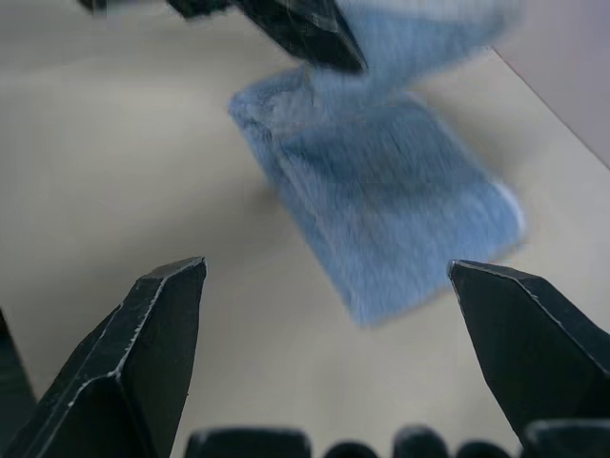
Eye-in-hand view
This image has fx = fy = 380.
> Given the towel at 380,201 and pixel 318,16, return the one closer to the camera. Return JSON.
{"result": "pixel 318,16"}
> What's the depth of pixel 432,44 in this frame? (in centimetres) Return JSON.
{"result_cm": 13.8}
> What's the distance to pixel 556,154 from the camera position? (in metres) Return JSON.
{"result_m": 0.267}
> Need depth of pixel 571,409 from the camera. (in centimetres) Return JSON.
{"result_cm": 6.2}
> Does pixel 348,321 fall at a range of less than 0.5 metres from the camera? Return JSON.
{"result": true}
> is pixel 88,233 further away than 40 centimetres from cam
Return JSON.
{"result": false}
